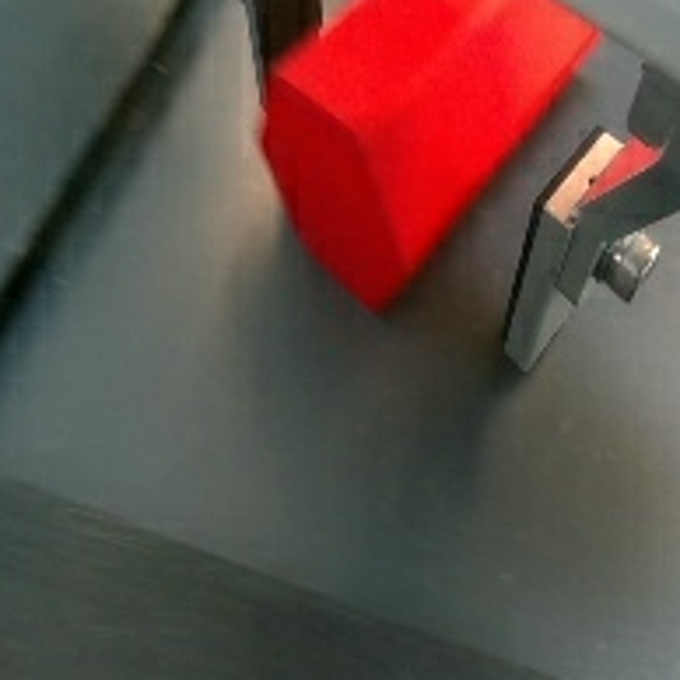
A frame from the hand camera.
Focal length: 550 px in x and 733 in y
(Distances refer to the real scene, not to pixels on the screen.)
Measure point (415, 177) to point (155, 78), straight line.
12.1 centimetres
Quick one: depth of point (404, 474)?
12.3 centimetres
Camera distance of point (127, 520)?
12.5 centimetres
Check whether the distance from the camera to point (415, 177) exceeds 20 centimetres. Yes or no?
no
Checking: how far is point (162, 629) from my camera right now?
9.1 centimetres
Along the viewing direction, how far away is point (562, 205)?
10.0 centimetres
